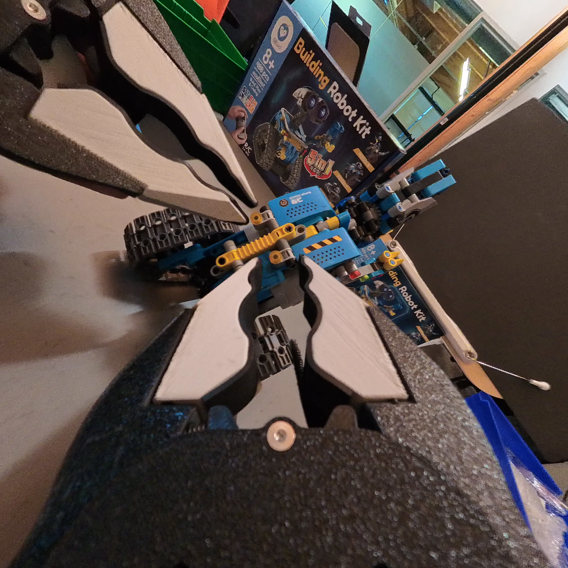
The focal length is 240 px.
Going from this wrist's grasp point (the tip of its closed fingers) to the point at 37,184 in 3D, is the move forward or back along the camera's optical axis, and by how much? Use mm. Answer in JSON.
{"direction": "forward", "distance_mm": 43}

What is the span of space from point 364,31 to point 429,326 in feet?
6.223

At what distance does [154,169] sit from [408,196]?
174 millimetres

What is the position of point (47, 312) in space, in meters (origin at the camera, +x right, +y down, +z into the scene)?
(-0.156, 0.019, 0.157)

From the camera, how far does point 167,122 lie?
12.6 centimetres

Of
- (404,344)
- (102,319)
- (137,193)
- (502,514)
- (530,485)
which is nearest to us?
(502,514)

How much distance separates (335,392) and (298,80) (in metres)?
0.518

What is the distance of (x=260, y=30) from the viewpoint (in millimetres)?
931

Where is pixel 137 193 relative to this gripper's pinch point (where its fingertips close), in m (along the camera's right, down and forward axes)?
(-0.067, -0.027, -0.042)

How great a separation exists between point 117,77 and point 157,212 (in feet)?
0.330

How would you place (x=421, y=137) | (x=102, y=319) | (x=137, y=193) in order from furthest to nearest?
(x=421, y=137)
(x=102, y=319)
(x=137, y=193)

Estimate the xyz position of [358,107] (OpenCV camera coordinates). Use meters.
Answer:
(0.118, -0.280, 0.378)

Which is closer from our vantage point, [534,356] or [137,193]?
[137,193]

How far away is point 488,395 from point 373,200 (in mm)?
458

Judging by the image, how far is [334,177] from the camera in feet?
1.416

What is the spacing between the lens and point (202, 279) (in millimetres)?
197

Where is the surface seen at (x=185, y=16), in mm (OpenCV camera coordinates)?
(-213, -580, 516)

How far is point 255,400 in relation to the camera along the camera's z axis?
226mm

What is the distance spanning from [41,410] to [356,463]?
176 millimetres

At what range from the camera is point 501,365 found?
325 millimetres

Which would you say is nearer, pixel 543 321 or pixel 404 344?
pixel 404 344

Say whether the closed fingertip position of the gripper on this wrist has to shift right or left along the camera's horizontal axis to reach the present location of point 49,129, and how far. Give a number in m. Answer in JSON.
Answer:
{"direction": "left", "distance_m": 0.086}

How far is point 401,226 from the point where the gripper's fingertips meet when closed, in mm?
311

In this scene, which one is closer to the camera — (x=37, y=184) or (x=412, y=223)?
(x=37, y=184)

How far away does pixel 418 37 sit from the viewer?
3202 millimetres

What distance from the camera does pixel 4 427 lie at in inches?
4.78

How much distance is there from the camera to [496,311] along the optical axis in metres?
0.337
